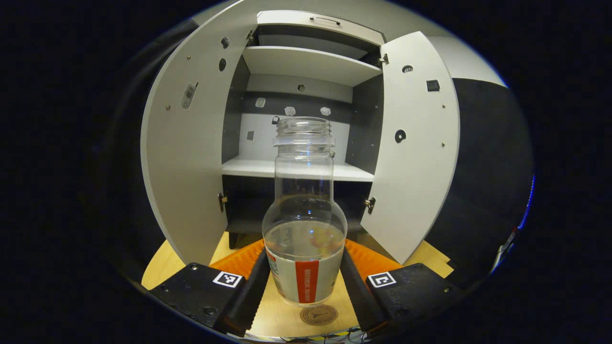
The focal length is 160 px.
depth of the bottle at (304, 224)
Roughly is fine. About 93 millimetres.
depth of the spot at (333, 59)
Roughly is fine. About 374 millimetres.
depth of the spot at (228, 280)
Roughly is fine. About 60 millimetres.
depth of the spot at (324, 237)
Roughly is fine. About 93 millimetres.
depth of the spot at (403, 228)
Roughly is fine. About 307 millimetres.
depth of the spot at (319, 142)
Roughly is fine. About 92 millimetres.
